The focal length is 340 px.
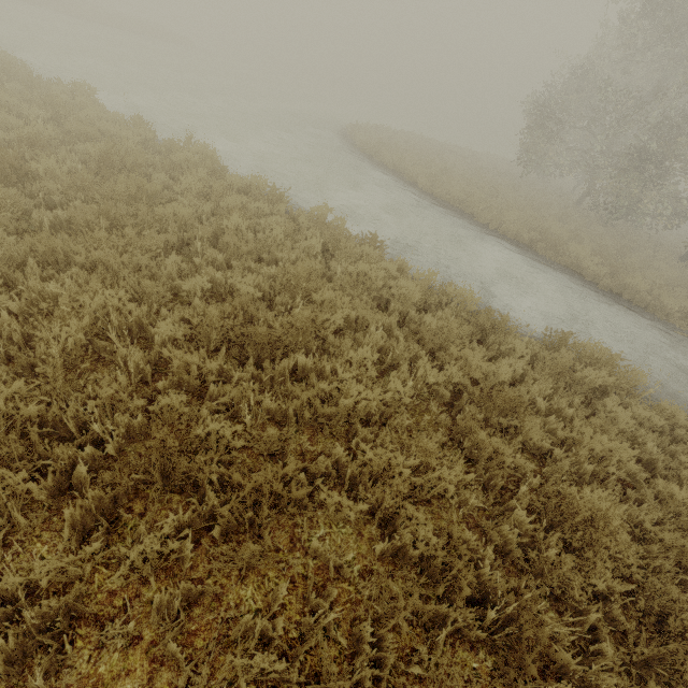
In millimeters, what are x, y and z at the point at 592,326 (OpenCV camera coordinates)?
(6500, -463, 8984)

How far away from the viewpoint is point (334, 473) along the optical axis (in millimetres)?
3342

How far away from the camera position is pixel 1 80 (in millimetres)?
9477

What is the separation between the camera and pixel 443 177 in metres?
16.9

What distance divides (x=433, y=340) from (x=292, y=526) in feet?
10.9

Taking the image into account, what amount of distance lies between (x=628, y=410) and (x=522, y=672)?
177 inches

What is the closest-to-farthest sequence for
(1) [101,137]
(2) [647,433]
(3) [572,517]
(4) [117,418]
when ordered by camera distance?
(4) [117,418] → (3) [572,517] → (2) [647,433] → (1) [101,137]

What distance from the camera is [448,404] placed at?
489 centimetres

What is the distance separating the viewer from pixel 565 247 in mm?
12781

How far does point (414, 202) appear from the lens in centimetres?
1363

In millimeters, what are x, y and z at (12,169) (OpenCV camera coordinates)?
(-5140, -2708, 5332)

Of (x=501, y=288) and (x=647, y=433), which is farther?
(x=501, y=288)

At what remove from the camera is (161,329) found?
4043 millimetres

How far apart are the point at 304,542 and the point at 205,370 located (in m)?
1.94

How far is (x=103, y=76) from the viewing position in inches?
634

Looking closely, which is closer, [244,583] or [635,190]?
[244,583]

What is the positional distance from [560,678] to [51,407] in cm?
481

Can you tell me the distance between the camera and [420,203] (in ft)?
45.1

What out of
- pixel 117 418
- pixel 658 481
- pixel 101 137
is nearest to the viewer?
pixel 117 418

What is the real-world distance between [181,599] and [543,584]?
305 cm

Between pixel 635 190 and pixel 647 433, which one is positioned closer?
pixel 647 433

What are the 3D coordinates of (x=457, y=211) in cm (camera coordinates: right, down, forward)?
(470, -550, 1426)
